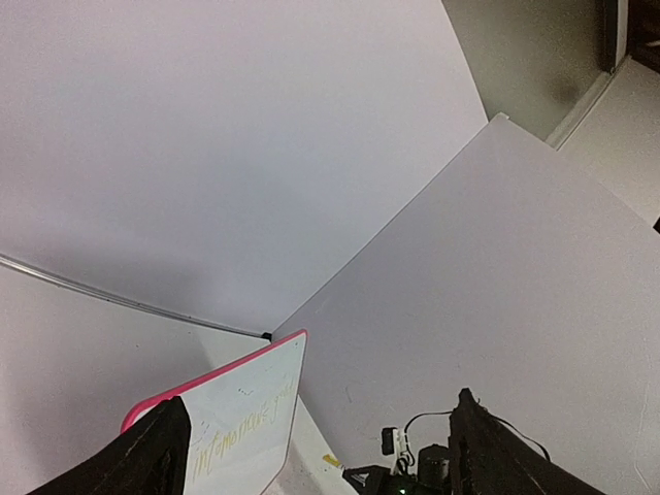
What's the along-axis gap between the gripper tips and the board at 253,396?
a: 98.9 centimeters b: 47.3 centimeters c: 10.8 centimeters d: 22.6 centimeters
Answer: d
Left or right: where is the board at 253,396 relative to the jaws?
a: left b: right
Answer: a
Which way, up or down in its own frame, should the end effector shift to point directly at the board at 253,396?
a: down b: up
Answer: a
